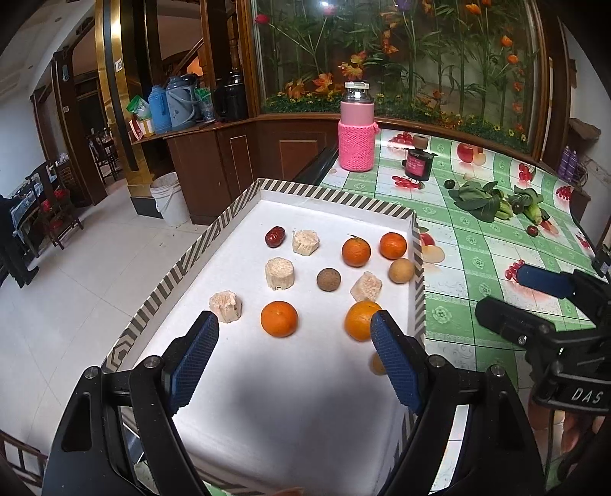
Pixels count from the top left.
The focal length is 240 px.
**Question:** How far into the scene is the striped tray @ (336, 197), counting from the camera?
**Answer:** 30.2 cm

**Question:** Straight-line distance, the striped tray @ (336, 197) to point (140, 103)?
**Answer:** 171.2 cm

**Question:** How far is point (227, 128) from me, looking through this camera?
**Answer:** 117.6 cm

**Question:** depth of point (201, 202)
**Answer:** 154.2 cm

